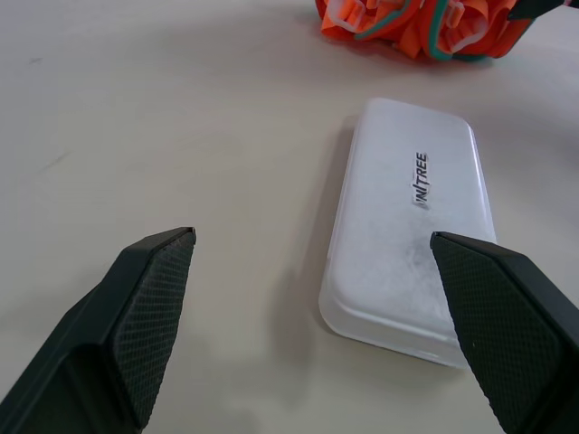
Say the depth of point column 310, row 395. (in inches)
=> Estimated at 5 inches.
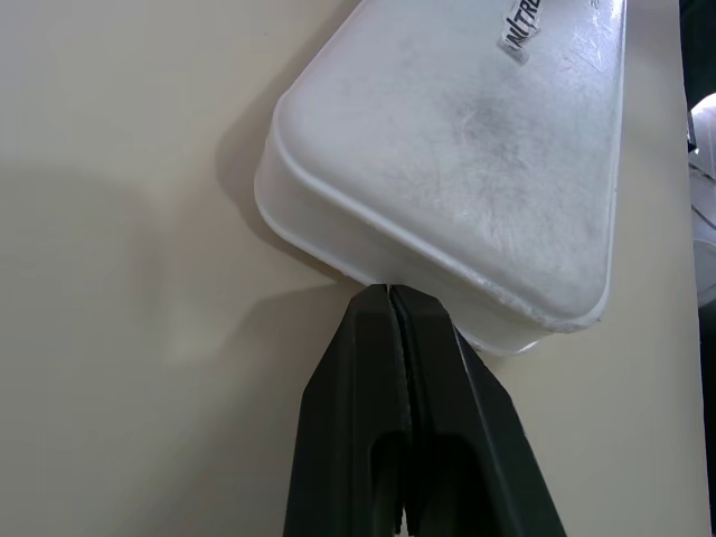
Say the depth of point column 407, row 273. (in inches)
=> Estimated at 4 inches.
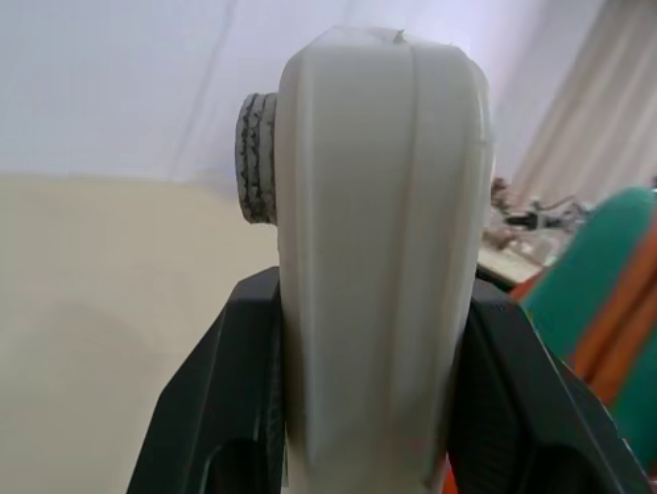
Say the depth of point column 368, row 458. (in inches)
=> Estimated at 3 inches.
